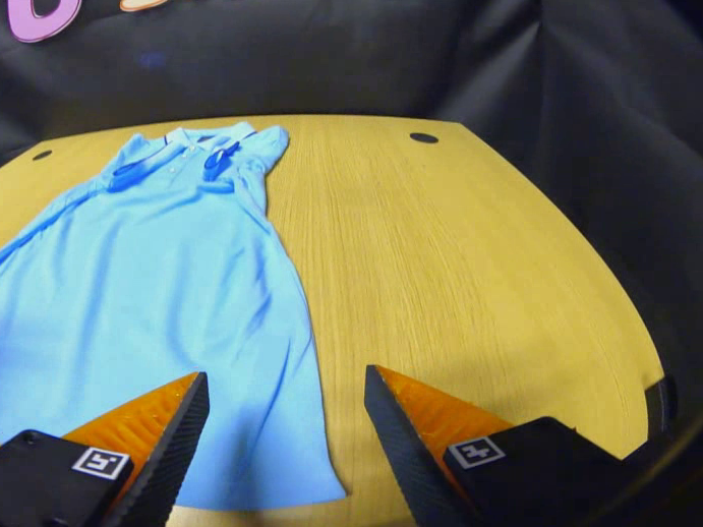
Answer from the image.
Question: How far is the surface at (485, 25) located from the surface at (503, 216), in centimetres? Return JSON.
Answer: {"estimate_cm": 59.9}

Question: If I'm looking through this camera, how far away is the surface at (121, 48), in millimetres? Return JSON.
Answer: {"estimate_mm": 401}

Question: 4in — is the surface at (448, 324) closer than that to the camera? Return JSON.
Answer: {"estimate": false}

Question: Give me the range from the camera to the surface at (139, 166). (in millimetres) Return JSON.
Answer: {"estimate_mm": 355}

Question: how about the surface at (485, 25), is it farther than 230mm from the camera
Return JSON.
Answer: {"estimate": true}

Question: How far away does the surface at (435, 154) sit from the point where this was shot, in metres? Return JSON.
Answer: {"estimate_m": 0.507}

